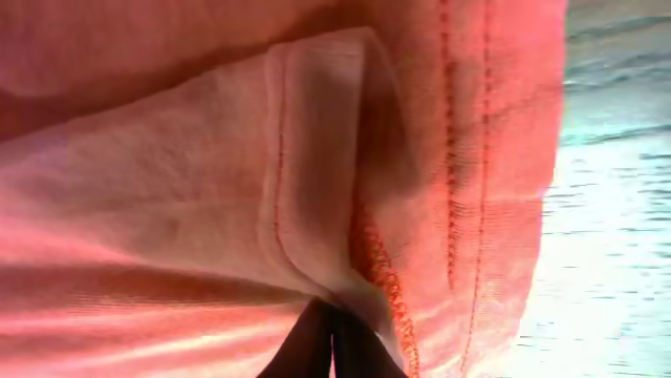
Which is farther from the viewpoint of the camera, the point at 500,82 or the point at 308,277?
the point at 308,277

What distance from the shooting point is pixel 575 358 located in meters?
0.09

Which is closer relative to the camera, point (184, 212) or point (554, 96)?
point (554, 96)

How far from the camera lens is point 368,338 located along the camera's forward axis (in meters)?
0.07

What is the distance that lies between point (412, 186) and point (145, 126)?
0.06 meters

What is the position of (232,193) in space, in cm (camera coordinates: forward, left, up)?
(8.0, 2.4, -0.1)

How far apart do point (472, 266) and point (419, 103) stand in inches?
1.62

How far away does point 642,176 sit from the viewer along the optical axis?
6.3cm

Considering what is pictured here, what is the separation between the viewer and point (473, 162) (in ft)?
0.22

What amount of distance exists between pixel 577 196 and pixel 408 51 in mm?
44

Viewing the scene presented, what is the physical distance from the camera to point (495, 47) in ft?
0.19

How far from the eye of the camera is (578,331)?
85 mm

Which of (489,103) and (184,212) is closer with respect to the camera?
(489,103)

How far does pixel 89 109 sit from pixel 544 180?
0.10 meters

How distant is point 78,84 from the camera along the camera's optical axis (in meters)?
0.07

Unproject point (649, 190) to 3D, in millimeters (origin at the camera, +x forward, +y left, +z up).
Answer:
(64, -60, -1)

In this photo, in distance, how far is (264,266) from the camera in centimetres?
8.7

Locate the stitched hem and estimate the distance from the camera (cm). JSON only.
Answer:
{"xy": [366, 242], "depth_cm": 8.0}
